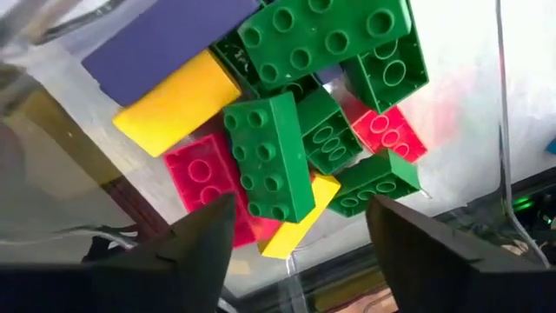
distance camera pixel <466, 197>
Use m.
0.292 meters
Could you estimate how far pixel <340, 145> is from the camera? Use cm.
18.0 centimeters
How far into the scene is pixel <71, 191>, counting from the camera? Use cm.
20.1 centimeters
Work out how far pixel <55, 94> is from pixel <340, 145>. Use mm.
175 millimeters
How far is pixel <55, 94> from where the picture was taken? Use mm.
164 millimeters
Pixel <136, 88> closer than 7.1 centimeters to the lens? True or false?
False
